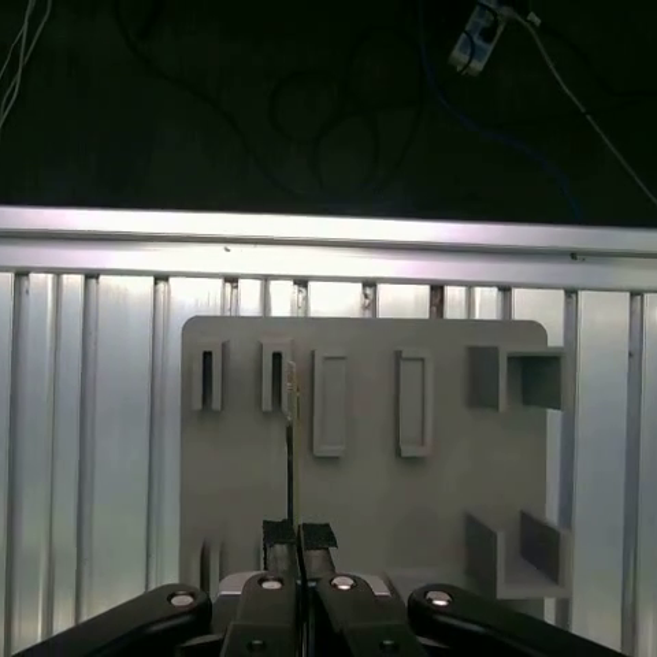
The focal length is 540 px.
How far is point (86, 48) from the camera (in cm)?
113.0
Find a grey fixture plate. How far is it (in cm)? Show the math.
Pixel: (422, 475)
Endpoints: (182, 455), (544, 459)
Size in the image = √((544 − 182)² + (459 − 455)²) = 362 px
True size ≈ 20.6 cm
Depth = focal length × true size / size in the image = 540 × 20.6 / 362 = 30.7 cm
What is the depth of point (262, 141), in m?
1.133
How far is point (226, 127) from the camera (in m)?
1.131
